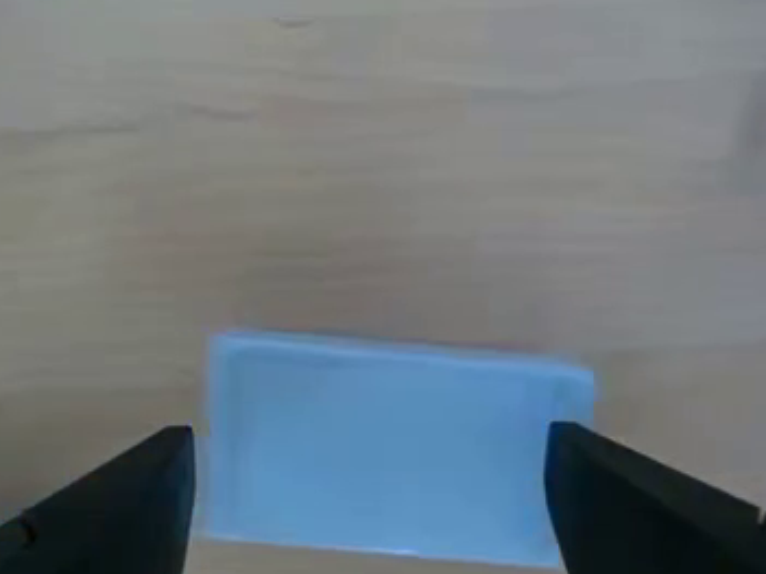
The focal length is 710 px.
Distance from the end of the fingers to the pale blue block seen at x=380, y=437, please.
~1.3cm
